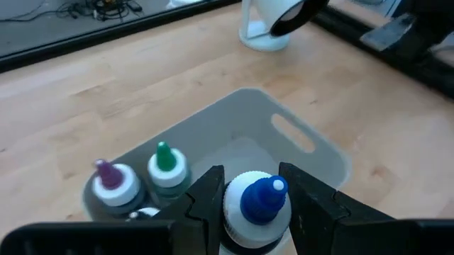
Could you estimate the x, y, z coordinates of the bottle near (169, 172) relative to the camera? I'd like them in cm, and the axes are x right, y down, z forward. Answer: [-4.2, 3.0, 16.2]
